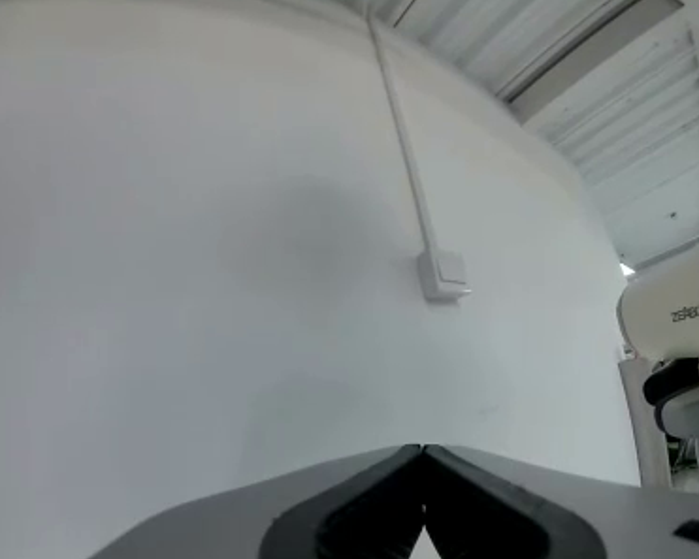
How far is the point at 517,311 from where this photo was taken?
577mm

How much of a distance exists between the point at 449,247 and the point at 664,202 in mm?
3039

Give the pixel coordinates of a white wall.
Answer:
(162, 239)

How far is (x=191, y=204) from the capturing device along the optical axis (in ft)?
1.25

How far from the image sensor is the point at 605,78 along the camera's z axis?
37.74 inches

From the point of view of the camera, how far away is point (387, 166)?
586mm

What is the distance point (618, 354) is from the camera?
78.4 centimetres

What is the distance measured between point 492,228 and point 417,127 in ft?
1.14

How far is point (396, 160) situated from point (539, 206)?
688mm

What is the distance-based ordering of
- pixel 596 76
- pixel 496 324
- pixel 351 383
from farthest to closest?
pixel 596 76 > pixel 496 324 > pixel 351 383

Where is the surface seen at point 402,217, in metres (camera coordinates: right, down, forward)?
(0.098, -0.121, 0.540)

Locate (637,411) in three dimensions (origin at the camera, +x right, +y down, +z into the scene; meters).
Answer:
(0.990, 0.465, 0.604)

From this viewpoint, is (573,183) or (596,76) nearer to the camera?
(596,76)

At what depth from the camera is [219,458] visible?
27.2cm

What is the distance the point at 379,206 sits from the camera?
0.53 metres

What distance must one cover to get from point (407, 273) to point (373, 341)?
0.475 feet

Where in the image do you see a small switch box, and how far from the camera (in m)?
(443,277), 0.466 m

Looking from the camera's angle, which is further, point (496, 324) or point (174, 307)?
point (496, 324)

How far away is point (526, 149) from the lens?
45.29 inches
